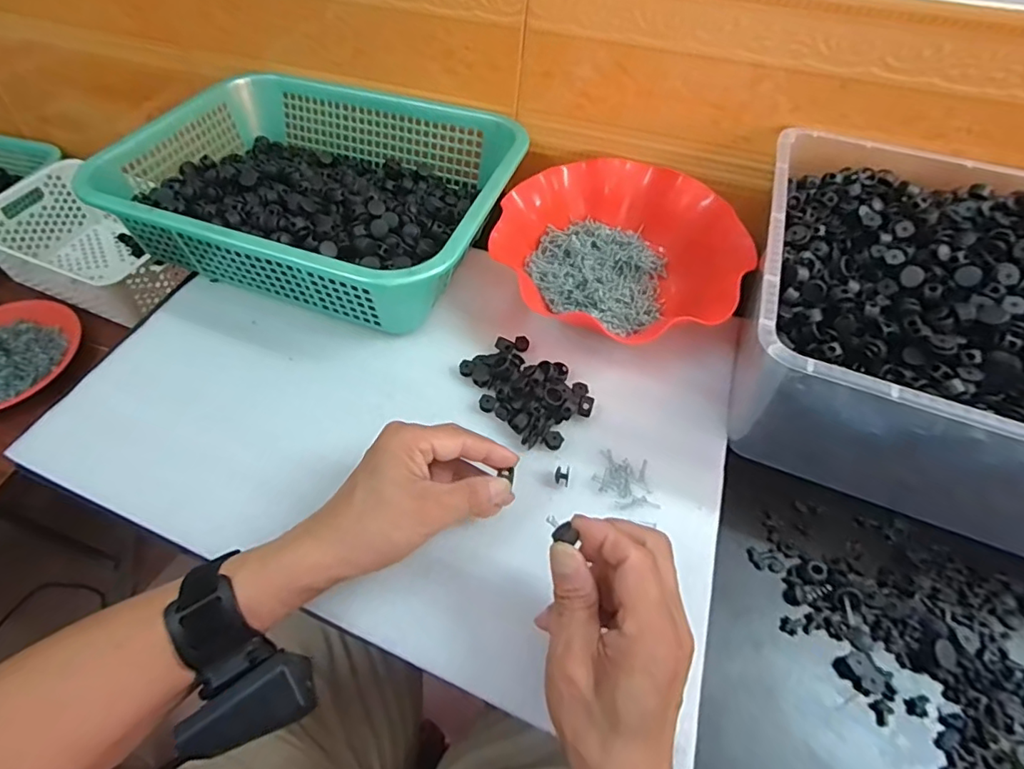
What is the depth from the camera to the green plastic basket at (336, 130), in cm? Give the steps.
Edge pixels: (85, 161), (452, 271)
Actual size parallel to the image plane ≈ 40.4 cm
Size in the image = √((452 - 85)² + (271 - 161)²) = 383 px
Focal length ≈ 550 px
Distance = focal length × actual size / size in the image = 550 × 40.4 / 383 = 58.0 cm
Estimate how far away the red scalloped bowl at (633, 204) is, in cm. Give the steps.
Edge pixels: (487, 250), (756, 250)
Actual size parallel to the image plane ≈ 25.8 cm
Size in the image = 756 - 487 = 269 px
Distance = focal length × actual size / size in the image = 550 × 25.8 / 269 = 52.8 cm
